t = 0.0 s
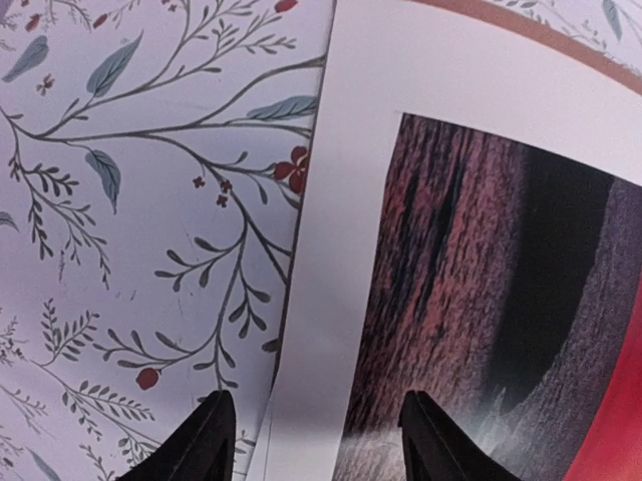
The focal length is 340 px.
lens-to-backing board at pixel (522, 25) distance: 0.113 meters
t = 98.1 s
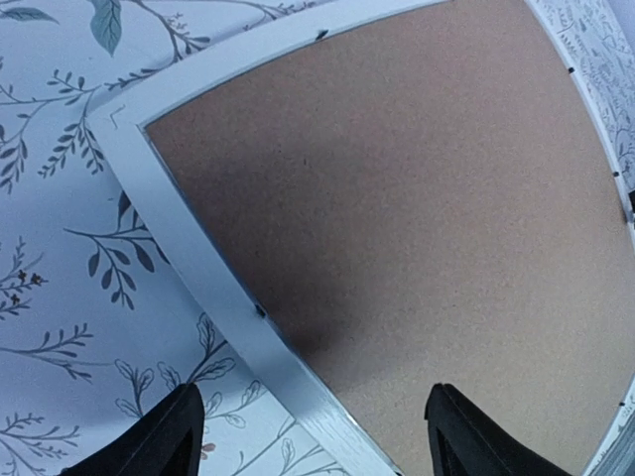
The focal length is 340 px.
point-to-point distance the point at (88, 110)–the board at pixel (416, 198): 0.144 meters
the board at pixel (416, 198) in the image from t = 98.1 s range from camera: 0.145 meters
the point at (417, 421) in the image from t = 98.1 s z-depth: 0.136 meters
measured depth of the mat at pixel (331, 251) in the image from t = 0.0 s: 0.110 meters
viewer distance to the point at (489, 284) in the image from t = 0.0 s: 0.110 meters
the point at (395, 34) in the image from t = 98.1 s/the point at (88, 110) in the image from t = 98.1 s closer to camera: the point at (88, 110) in the image from t = 98.1 s
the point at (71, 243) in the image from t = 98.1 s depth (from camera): 0.104 meters
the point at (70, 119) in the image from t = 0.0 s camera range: 0.110 meters
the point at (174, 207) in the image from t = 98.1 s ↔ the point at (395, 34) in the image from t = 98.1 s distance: 0.136 meters
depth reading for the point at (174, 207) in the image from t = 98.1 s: 0.109 meters
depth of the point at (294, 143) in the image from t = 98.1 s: 0.129 meters
